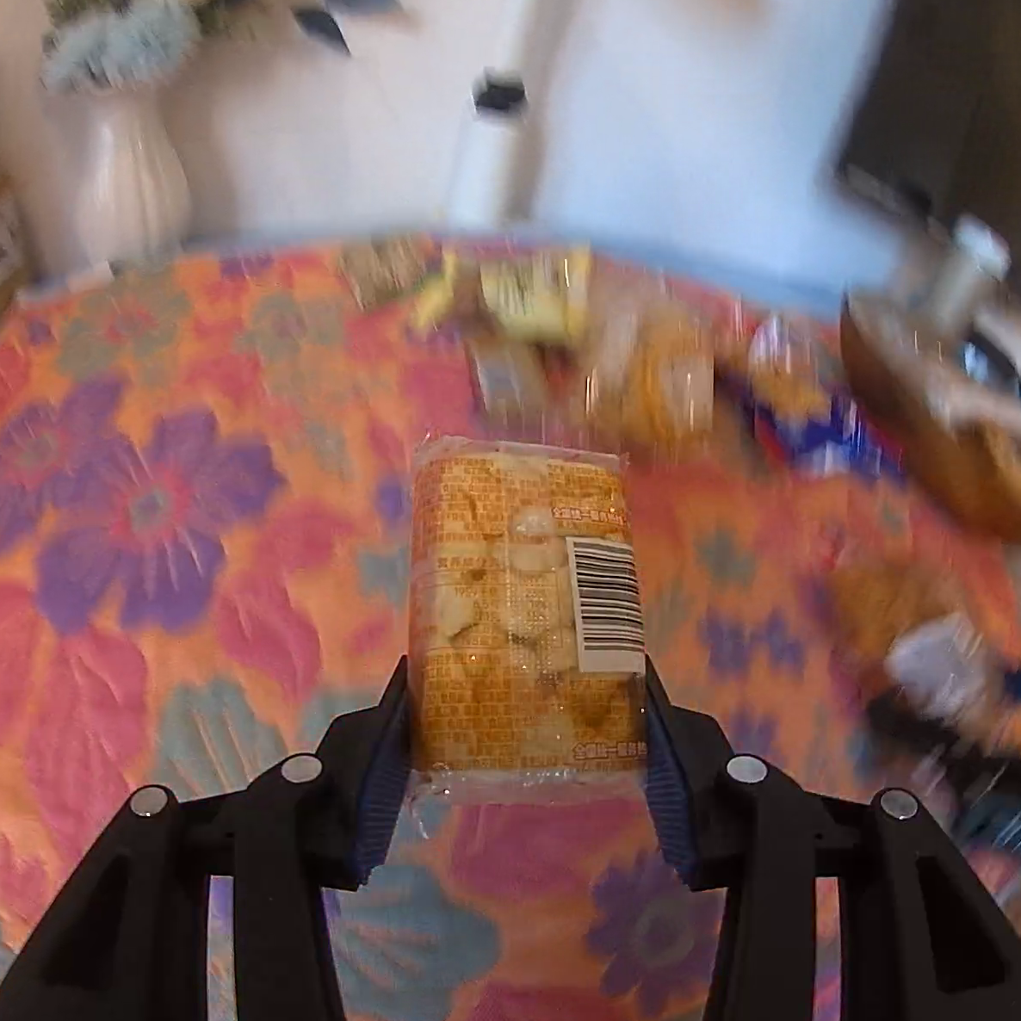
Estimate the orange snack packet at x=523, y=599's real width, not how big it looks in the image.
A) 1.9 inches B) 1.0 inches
A) 1.9 inches
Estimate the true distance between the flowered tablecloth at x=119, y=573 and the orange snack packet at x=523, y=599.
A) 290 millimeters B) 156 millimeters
B) 156 millimeters
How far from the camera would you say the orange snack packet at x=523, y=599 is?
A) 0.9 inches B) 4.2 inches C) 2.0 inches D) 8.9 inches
B) 4.2 inches
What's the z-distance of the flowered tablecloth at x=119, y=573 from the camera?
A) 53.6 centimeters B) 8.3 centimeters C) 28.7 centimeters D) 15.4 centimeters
D) 15.4 centimeters
